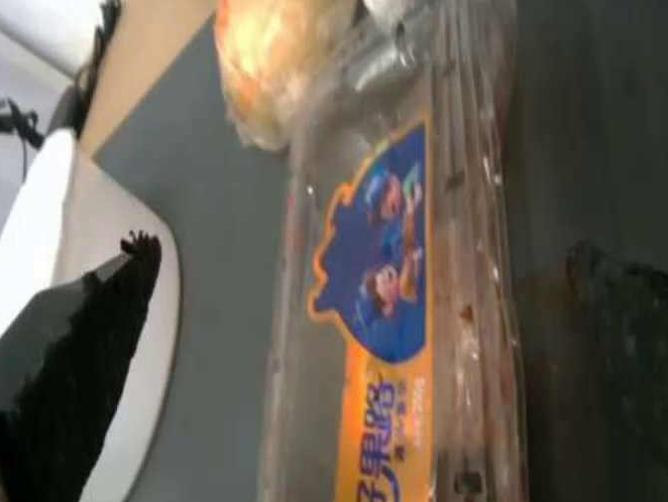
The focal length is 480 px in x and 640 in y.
The point at x=201, y=231 lies at roughly 33.9 centimetres from the camera.
The point at x=298, y=72 lies at roughly 25.6 centimetres from the camera.
The point at x=308, y=446 lies at roughly 16.4 centimetres from the camera.
